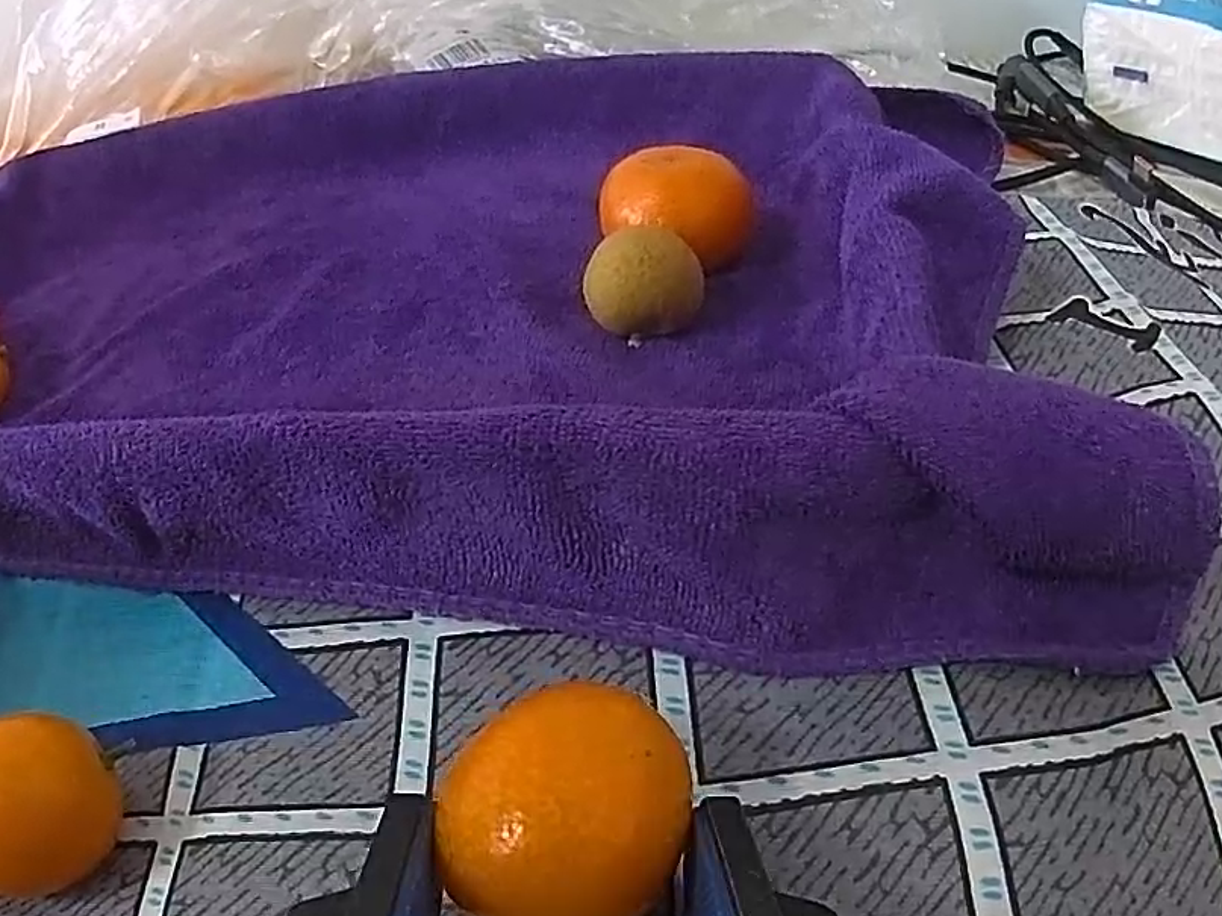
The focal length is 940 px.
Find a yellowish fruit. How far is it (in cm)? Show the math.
Pixel: (641, 282)
Endpoints: (583, 282), (703, 282)
Span in pixels = 703 - 583 = 120 px
Actual span ≈ 2.7 cm
Depth = focal length * actual span / span in pixels = 940 * 2.7 / 120 = 21.1 cm
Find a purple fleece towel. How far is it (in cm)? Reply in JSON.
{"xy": [305, 350], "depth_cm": 23.0}
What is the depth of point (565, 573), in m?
0.15
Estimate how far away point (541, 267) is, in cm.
24.0
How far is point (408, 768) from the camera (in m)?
0.15
